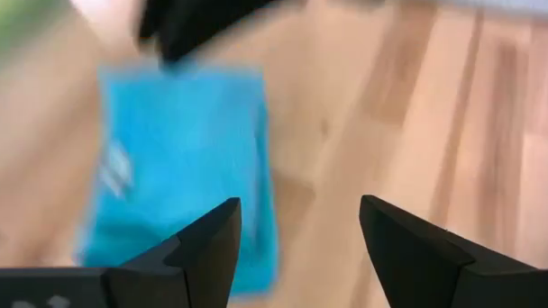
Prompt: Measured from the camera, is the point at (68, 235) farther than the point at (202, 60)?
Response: no

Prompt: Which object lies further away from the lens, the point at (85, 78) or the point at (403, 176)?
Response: the point at (85, 78)

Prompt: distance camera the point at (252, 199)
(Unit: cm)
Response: 19.1 cm

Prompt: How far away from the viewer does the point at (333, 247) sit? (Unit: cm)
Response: 18.1 cm

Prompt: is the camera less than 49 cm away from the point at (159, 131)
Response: yes

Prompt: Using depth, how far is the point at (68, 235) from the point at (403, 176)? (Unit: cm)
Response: 22.4 cm

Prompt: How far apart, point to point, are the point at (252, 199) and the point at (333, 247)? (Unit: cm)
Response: 5.9 cm

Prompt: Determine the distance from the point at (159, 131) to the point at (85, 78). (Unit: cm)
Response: 9.7 cm

